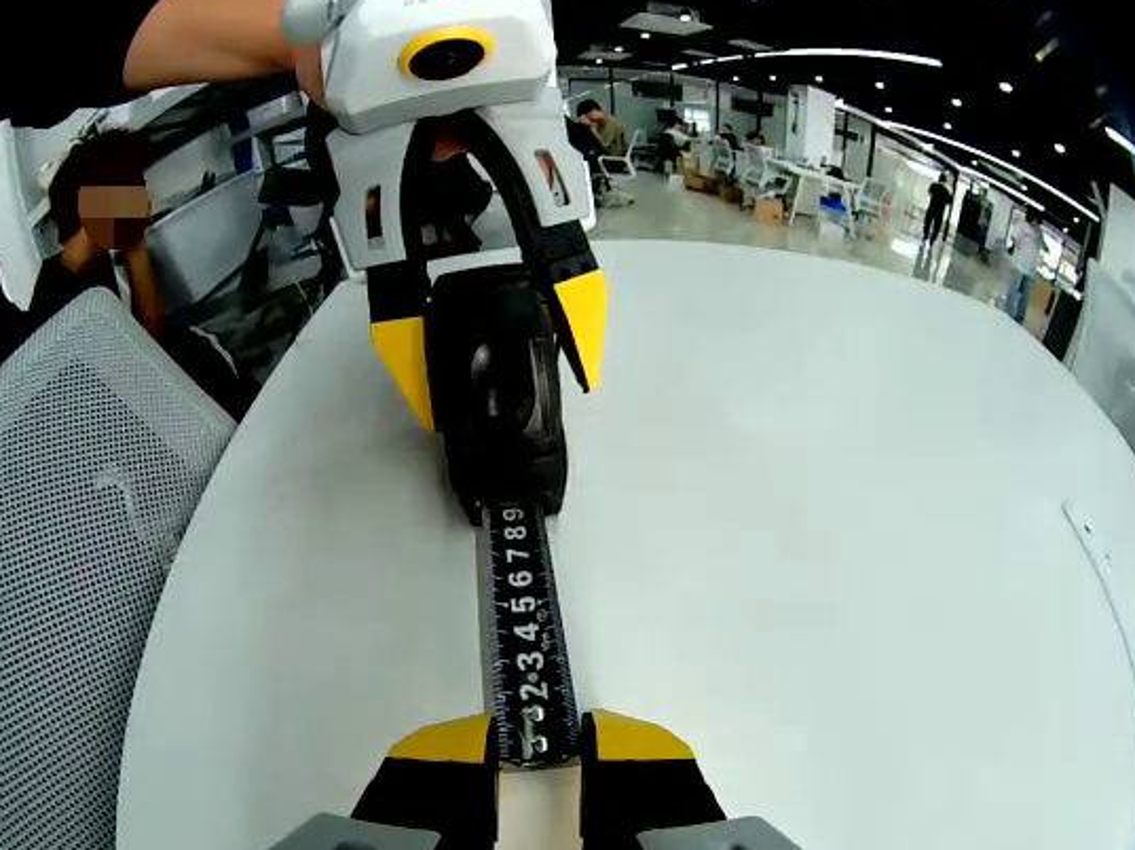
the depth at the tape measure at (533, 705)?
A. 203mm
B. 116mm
B
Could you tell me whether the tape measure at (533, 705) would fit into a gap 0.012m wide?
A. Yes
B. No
B
